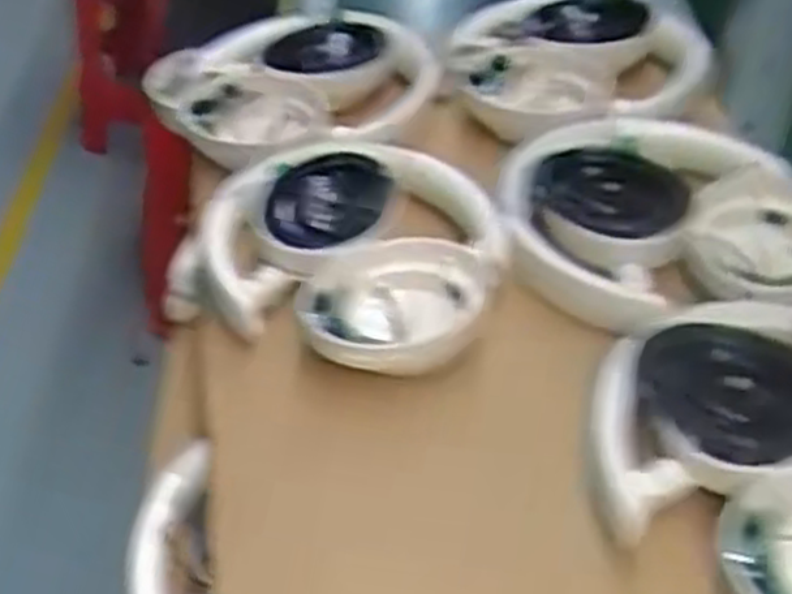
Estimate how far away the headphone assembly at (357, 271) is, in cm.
56.9
